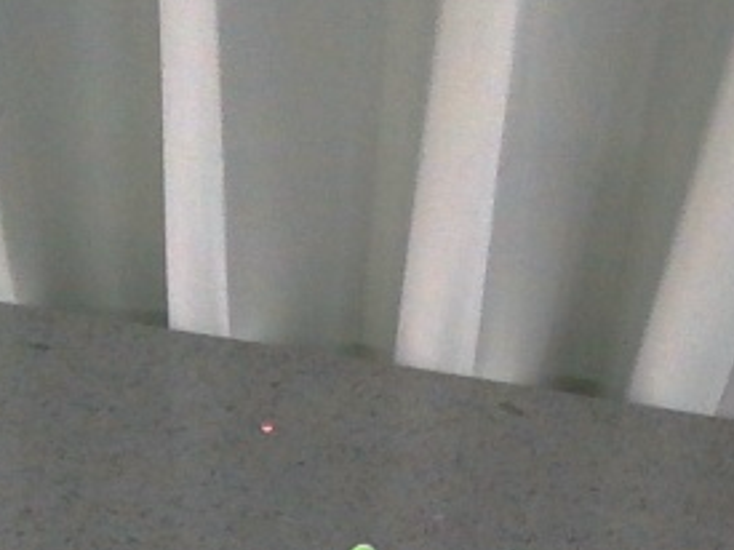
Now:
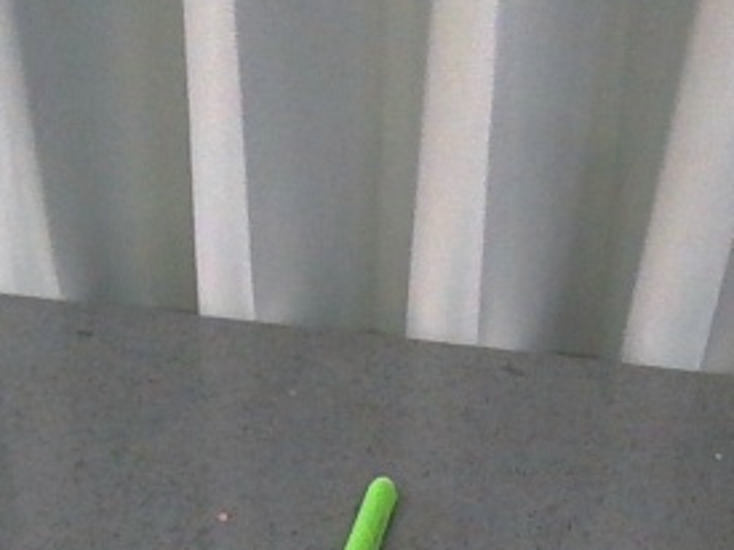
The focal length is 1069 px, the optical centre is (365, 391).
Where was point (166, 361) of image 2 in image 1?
[129, 385]
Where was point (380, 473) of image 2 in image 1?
[361, 536]
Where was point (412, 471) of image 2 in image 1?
[397, 532]
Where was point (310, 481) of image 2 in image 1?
[283, 542]
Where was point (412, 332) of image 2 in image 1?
[401, 358]
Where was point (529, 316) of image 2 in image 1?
[532, 345]
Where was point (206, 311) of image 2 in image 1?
[176, 324]
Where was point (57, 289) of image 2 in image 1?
[12, 292]
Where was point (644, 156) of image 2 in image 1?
[669, 180]
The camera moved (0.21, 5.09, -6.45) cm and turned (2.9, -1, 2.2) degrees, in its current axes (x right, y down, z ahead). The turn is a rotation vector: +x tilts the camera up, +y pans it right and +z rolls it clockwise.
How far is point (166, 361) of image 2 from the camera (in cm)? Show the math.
Same point in image 1: (129, 385)
Lens distortion: small
Without the rotation = (129, 385) rotated by (-2.9, 1, -2.2) degrees = (149, 448)
Shift in y = 448 - 361 = 87 px
Pixels from centre = 448 - 391 = 57 px
Depth = (focal length * move down - pixels from centre * move ahead) / shift = (1069 * 5.09 - 57 * (-6.45)) / 87 = (5441.21 - (-367.65)) / 87 = 5808.86 / 87 = 66.8 cm
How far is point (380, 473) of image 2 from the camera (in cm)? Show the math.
Same point in image 1: (361, 536)
Lens distortion: small
Without the rotation = (361, 536) rotated by (-2.9, 1, -2.2) degrees = (386, 591)
Shift in y = 591 - 473 = 118 px
Pixels from centre = 591 - 391 = 200 px
Depth = (focal length * move down - pixels from centre * move ahead) / shift = (1069 * 5.09 - 200 * (-6.45)) / 118 = (5441.21 - (-1290)) / 118 = 6731.21 / 118 = 57.0 cm
